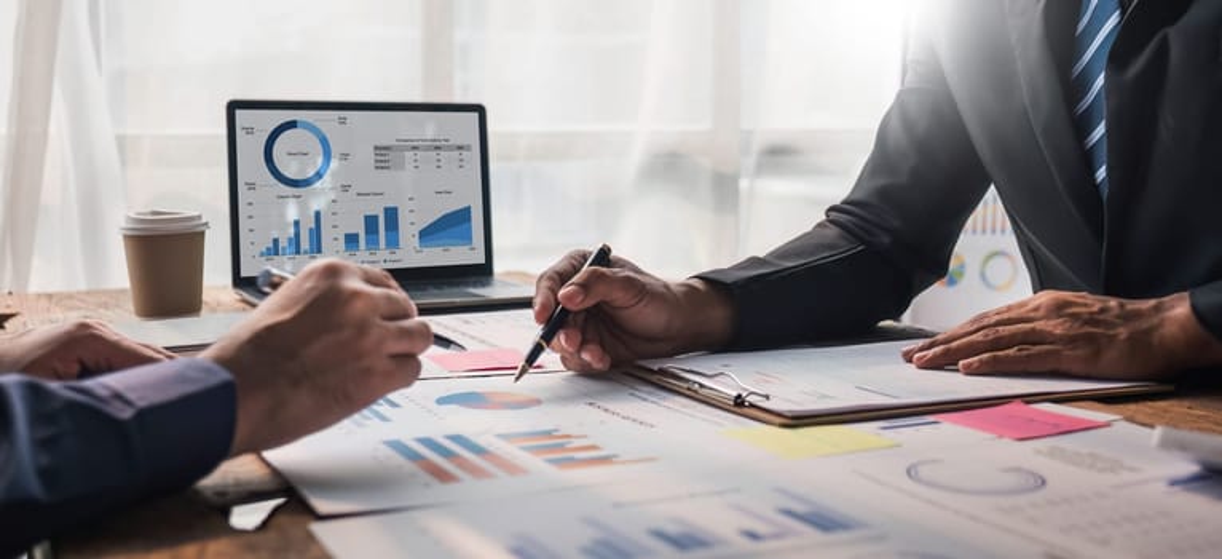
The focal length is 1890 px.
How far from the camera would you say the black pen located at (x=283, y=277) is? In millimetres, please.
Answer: 1055 mm
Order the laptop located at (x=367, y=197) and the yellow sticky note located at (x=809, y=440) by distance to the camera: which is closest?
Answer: The yellow sticky note
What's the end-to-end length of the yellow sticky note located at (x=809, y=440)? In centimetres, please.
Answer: 9 cm
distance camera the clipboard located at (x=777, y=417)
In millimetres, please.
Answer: 1049 mm
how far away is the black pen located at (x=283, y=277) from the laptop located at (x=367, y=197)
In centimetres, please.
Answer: 59 cm
